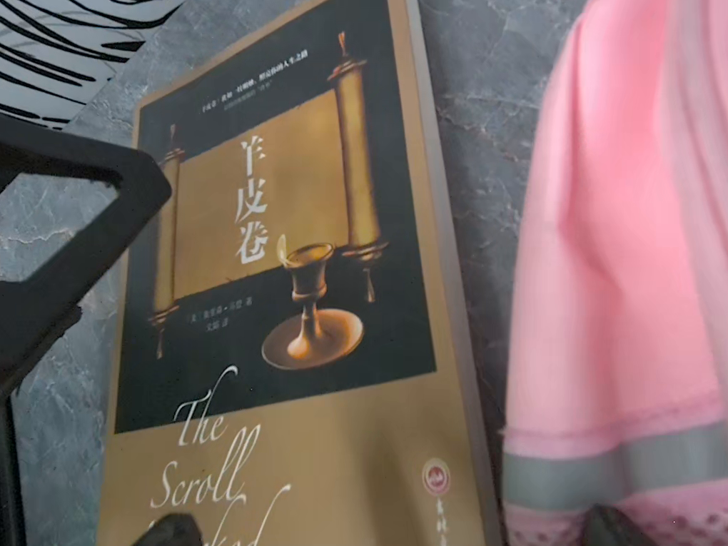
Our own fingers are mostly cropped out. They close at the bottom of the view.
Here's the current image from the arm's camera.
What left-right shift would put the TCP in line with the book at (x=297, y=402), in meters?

0.027 meters to the left

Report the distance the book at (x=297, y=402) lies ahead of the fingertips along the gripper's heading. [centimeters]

~5.3 centimeters

